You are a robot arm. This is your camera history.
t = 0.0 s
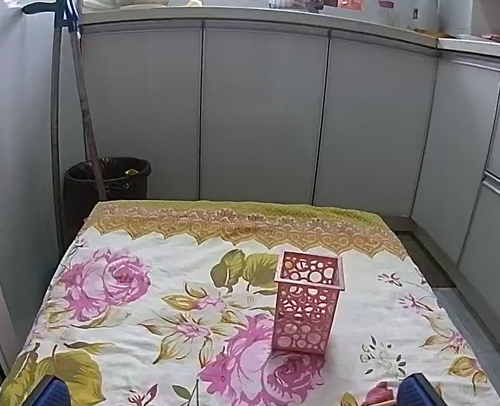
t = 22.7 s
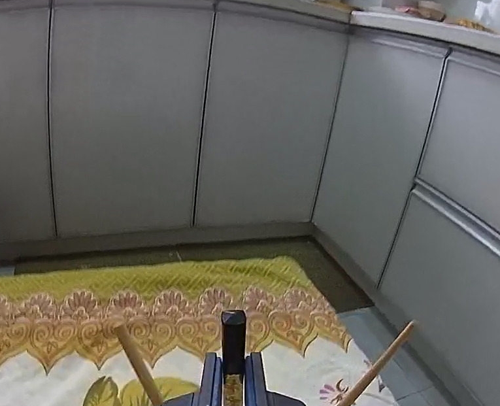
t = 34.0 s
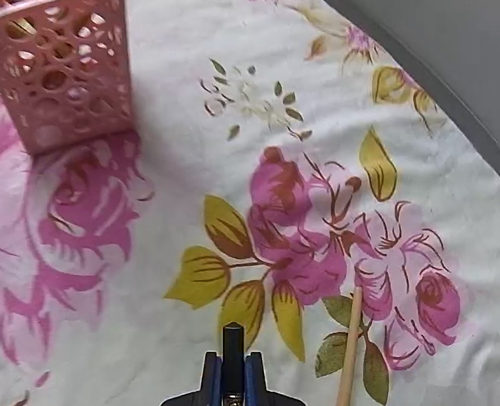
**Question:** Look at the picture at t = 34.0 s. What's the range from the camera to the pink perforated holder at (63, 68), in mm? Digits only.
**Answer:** 173

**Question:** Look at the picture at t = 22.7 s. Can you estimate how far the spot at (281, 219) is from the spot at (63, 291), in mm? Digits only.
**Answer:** 903

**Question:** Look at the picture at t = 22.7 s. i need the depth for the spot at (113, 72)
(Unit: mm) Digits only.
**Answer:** 919

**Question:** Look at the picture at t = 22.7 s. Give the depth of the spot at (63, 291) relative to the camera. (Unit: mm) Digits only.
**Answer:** 484

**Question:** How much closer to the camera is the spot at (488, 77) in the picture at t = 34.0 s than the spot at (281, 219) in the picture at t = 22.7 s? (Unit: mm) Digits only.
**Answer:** 718

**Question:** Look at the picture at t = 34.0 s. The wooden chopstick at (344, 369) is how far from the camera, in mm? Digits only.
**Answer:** 173

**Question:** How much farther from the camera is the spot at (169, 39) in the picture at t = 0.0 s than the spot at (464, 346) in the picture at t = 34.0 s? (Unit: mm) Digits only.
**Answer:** 1011

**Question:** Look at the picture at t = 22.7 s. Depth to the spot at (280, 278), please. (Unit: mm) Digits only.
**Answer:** 604

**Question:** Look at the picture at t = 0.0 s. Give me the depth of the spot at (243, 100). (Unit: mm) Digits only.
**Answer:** 1295

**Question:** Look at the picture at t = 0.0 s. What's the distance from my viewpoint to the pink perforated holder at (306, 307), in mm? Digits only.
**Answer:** 440

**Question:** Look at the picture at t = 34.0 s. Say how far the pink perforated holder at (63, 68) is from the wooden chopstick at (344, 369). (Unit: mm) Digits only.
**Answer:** 196

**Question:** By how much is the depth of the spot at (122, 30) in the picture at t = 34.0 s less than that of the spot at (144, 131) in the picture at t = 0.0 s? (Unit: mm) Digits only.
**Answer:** 1136

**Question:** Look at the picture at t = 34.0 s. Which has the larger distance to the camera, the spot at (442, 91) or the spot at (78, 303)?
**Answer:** spot at (442, 91)

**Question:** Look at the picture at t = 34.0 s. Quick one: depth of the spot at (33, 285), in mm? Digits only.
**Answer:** 175

